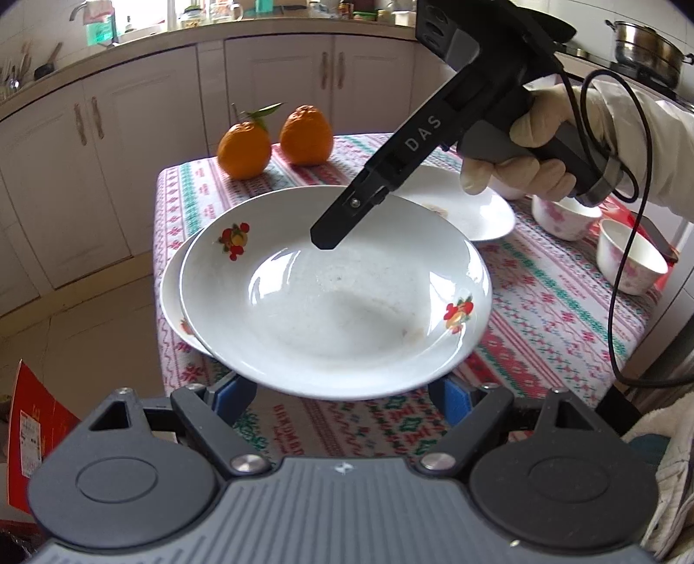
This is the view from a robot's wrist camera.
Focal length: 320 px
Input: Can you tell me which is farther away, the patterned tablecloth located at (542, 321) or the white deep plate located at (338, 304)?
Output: Looking at the patterned tablecloth located at (542, 321) and the white deep plate located at (338, 304), the one further back is the patterned tablecloth.
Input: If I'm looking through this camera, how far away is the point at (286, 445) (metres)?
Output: The camera sees the point at (286, 445) at a depth of 0.170 m.
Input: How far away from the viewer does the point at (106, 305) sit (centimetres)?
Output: The distance from the camera to the point at (106, 305) is 96.7 cm.
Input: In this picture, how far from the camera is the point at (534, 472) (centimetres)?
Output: The range from the camera to the point at (534, 472) is 5.1 cm.
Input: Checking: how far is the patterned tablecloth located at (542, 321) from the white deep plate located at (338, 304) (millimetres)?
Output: Measured point to point, the patterned tablecloth located at (542, 321) and the white deep plate located at (338, 304) are 190 mm apart.
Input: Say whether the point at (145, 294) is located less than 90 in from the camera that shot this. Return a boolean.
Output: true
